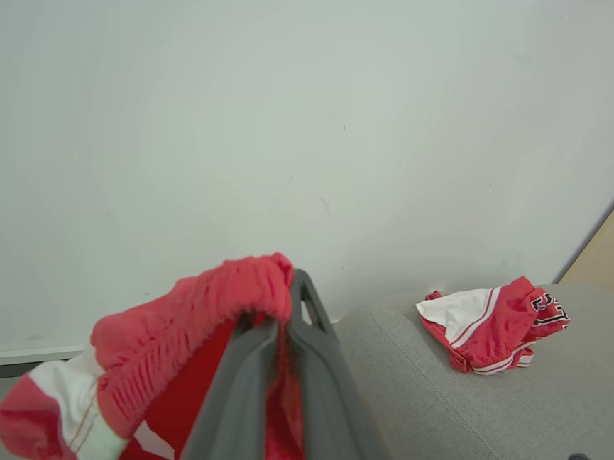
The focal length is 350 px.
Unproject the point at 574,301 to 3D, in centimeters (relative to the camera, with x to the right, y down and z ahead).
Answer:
(66.0, 17.8, 88.7)

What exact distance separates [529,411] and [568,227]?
1.241 m

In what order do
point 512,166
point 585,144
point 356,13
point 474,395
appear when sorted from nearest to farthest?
point 474,395
point 356,13
point 512,166
point 585,144

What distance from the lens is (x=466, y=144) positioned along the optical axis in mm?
924

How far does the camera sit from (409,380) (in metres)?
0.553

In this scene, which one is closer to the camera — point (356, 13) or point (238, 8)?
point (238, 8)

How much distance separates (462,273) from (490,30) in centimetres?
75.7

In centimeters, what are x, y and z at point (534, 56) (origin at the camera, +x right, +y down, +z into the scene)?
(54.5, -41.7, 88.7)

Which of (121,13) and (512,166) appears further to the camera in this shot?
(512,166)

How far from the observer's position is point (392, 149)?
2.656 ft

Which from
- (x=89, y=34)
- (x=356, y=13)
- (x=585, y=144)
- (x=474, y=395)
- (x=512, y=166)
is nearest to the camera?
(x=89, y=34)

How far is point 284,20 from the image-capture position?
0.573m

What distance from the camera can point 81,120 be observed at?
19.38 inches

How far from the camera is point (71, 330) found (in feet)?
2.097

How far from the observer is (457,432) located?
19.01 inches

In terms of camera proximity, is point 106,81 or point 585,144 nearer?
point 106,81

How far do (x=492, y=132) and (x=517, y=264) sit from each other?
69.5 cm

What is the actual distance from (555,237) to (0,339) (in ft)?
5.903

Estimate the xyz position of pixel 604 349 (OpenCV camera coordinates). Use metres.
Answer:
(0.590, 0.237, 0.704)

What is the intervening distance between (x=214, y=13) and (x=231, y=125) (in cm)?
16.5

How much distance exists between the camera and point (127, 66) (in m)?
0.492

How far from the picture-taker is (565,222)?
1428 mm

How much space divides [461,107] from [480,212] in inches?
15.23
